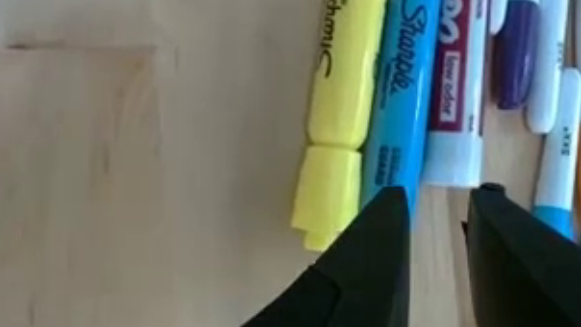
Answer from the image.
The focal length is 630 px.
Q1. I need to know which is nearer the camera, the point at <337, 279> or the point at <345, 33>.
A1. point at <337, 279>

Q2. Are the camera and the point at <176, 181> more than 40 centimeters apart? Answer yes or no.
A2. no

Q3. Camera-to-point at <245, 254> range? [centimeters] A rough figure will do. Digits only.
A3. 18

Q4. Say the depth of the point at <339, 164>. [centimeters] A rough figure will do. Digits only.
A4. 17

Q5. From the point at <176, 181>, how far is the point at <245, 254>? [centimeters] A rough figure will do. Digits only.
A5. 3

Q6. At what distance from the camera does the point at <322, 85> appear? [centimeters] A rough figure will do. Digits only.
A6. 17

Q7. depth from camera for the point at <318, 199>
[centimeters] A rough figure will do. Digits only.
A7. 17

